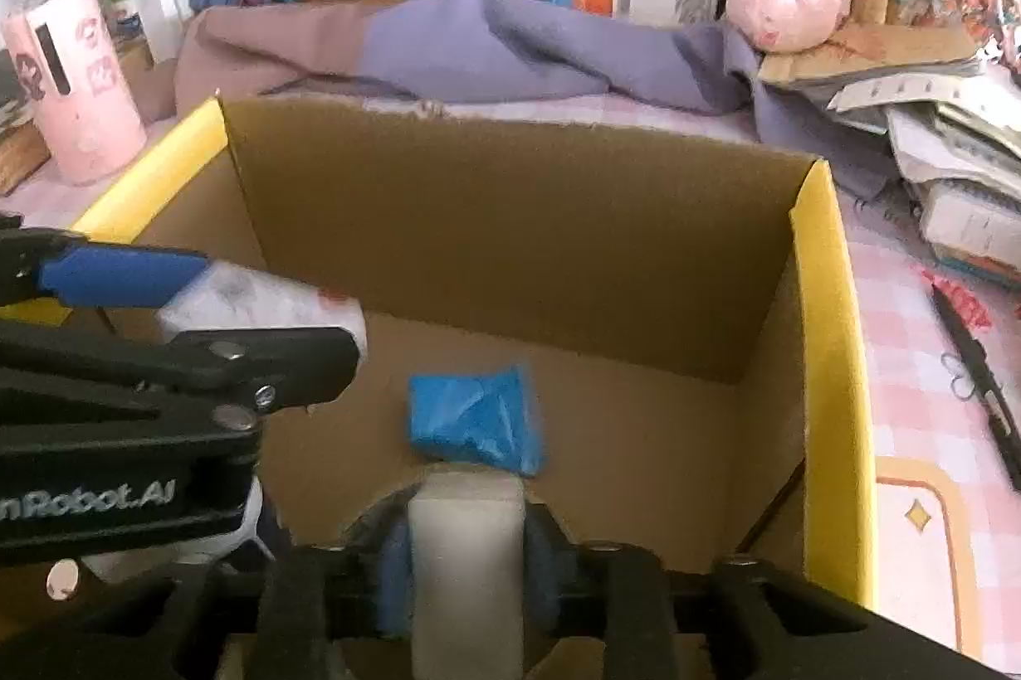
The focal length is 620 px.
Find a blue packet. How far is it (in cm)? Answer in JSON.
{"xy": [476, 420], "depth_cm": 23.6}
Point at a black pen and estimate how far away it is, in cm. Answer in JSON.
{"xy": [981, 382], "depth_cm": 24.1}
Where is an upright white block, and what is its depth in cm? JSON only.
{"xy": [465, 575], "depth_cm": 11.6}
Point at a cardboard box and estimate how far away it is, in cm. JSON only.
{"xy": [828, 357], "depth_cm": 13.2}
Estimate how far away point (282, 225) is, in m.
0.275
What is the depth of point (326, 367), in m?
0.135
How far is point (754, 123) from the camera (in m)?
0.405
